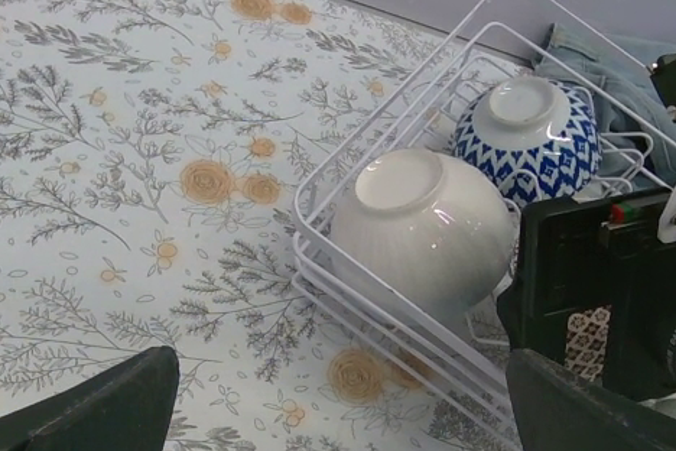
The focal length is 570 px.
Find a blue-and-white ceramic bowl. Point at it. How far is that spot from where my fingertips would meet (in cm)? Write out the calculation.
Where the fingertips would meet: pixel (341, 363), depth: about 14.9 cm
Blue-and-white ceramic bowl: pixel (529, 133), depth: about 39.5 cm
Forward = object depth - fingertip depth = 39.5 - 14.9 = 24.6 cm
Right of the fingertips: about 12.9 cm
Down from the fingertips: about -13.0 cm
Total distance = sqrt(forward^2 + right^2 + down^2) = sqrt(24.6^2 + 12.9^2 + (-13.0)^2) = 30.7 cm
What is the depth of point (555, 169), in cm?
39.9
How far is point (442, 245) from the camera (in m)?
0.31
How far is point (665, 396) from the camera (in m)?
0.27
